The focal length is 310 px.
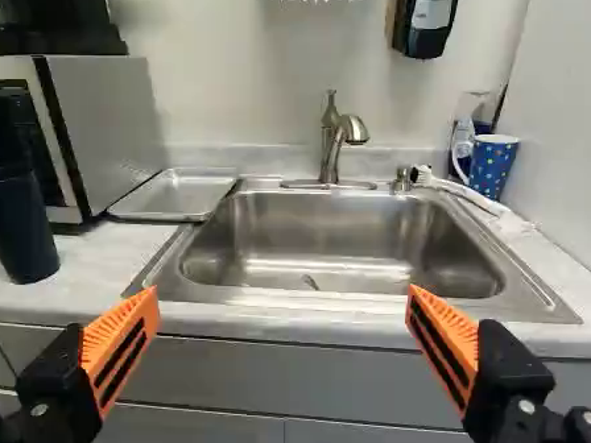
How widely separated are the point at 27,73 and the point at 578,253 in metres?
0.937

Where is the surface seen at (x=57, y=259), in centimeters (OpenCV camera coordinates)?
(-38.8, 6.2, 48.8)

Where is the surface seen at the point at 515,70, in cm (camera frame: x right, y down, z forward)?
(51.0, -35.1, 74.7)

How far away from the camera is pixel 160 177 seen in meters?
0.866

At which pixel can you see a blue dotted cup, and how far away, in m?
(494, 166), 0.725 m

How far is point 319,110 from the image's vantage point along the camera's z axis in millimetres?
881

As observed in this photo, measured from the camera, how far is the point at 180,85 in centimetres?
86.3

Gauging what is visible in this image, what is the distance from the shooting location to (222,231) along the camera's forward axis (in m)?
0.740

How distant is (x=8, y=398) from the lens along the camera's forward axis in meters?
0.512

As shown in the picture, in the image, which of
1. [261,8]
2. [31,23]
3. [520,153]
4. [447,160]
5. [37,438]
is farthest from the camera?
[447,160]

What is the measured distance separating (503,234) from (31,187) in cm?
80.4

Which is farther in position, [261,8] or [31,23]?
[261,8]

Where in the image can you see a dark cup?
[13,224]

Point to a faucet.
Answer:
(334, 139)

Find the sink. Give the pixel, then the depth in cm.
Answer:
[334, 244], 85.4 cm

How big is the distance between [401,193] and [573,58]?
0.398 metres

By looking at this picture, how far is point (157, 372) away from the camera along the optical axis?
0.456 metres

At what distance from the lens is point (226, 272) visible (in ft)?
2.525

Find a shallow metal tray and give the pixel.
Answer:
(176, 197)

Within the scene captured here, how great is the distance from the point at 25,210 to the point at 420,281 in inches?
31.40

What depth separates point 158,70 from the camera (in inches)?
33.43

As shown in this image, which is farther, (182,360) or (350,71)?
(350,71)

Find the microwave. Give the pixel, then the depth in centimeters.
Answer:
(103,132), 62.2 centimeters
